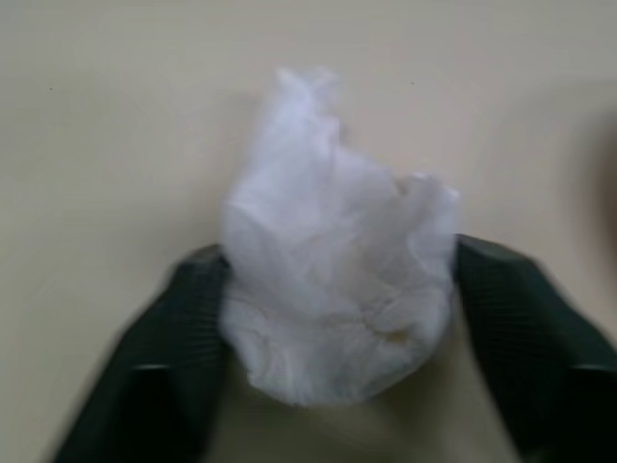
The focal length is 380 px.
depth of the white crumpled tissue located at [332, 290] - 82 mm
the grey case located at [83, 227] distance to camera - no grey case in view
